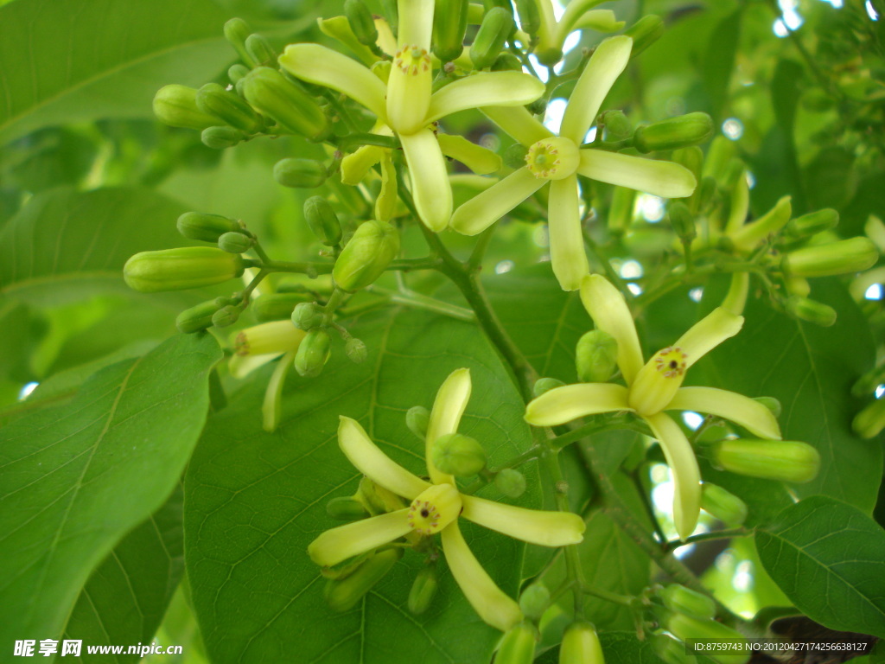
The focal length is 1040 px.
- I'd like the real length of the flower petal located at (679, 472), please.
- ~1.2 cm
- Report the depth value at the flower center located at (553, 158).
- ~11.8 cm
